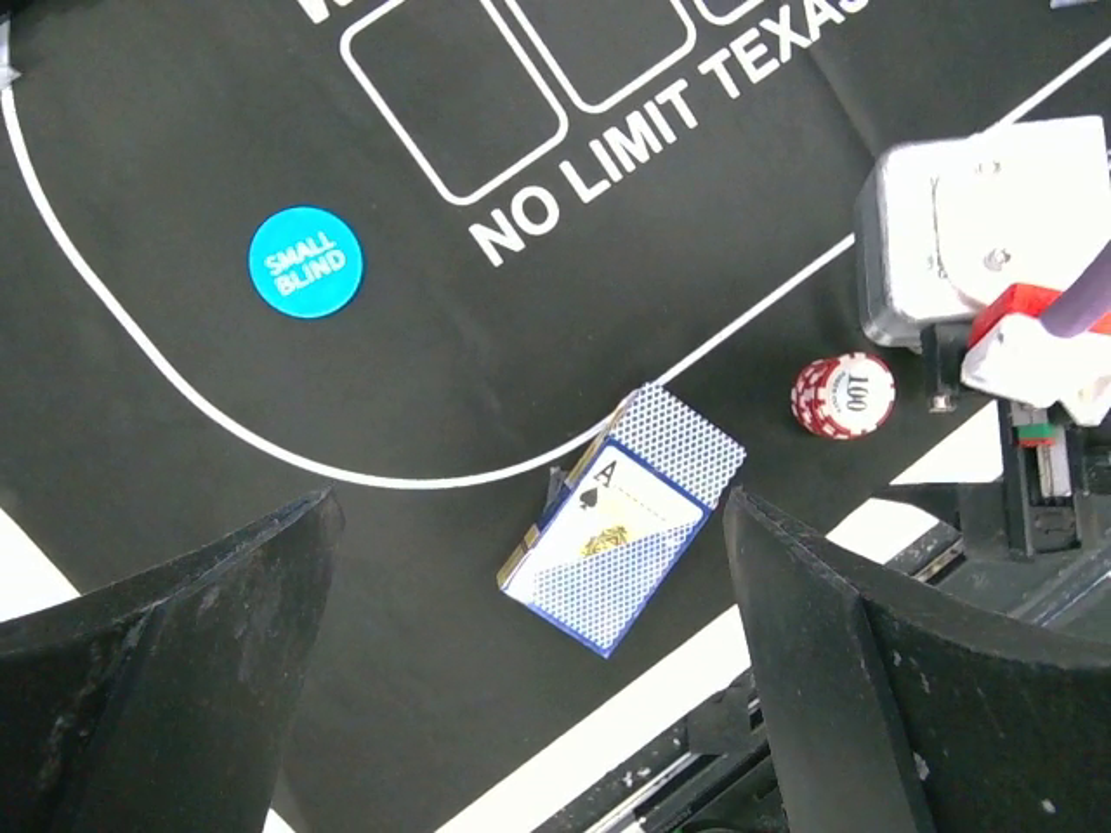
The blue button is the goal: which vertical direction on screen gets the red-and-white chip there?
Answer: up
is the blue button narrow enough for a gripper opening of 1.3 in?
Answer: Nope.
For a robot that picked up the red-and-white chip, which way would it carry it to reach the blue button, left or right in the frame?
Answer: left
